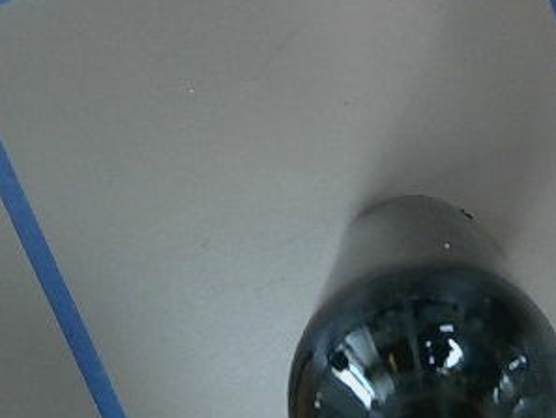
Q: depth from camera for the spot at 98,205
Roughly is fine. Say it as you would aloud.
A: three hundred eighty millimetres
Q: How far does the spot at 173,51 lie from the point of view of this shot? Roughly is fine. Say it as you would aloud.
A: three hundred sixty-eight millimetres
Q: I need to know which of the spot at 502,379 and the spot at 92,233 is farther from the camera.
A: the spot at 92,233
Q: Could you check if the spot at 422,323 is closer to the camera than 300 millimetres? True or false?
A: true
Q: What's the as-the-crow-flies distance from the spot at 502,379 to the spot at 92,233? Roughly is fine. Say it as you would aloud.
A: two hundred thirty-three millimetres
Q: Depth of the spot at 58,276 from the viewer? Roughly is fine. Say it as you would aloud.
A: three hundred eighty-five millimetres
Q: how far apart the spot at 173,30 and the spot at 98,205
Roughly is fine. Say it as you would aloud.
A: eighty millimetres
